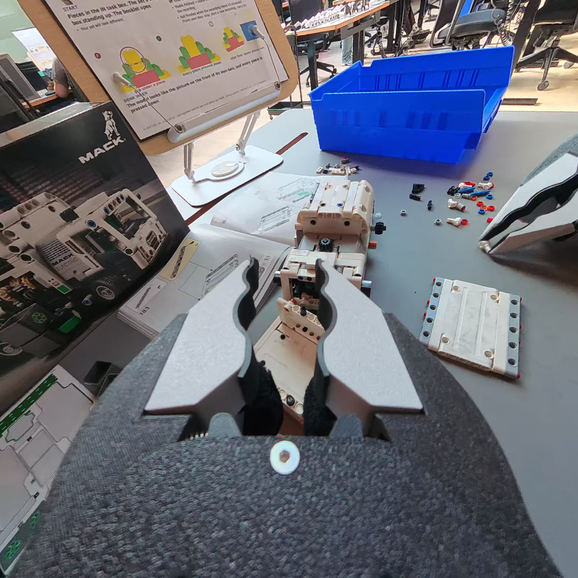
Comparing how far the point at [511, 392] and the point at [424, 42] are from the camera, the nearer is the point at [511, 392].
Straight-line distance, the point at [511, 392] to the point at [249, 68]: 549mm.
The point at [252, 176] appears at a camera distance of 502mm.
From the point at [114, 196] to the point at [252, 176] it is 278mm.
In camera coordinates, the point at [104, 359] has a depth of 285mm.
The point at [266, 125] is farther from the camera than the point at [114, 196] by 395mm.
